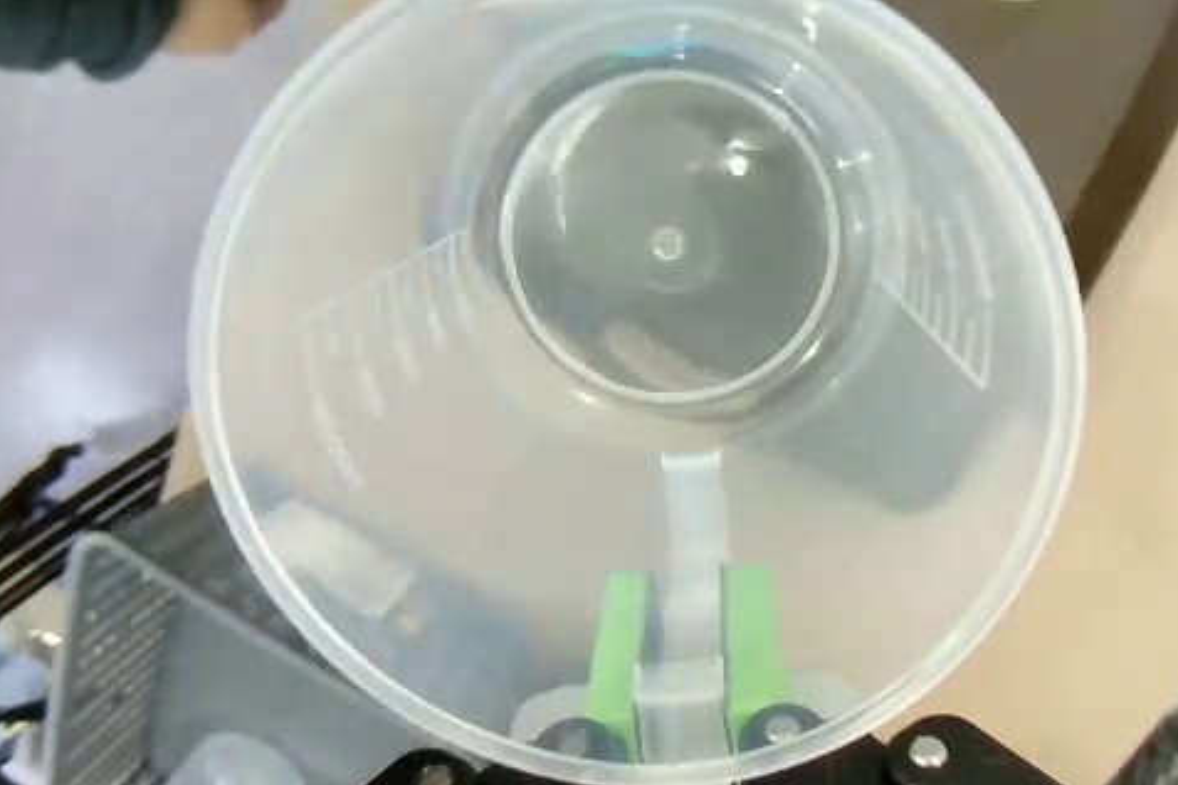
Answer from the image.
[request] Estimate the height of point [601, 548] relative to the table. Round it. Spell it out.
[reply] twenty-nine centimetres
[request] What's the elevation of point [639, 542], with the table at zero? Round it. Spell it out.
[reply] twenty-eight centimetres
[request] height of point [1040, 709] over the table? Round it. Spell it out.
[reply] zero centimetres
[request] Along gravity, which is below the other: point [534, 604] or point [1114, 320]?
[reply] point [1114, 320]
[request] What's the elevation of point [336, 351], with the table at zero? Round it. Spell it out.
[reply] thirty-one centimetres
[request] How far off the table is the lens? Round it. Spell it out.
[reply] forty-two centimetres
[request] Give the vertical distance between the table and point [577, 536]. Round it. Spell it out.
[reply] twenty-nine centimetres
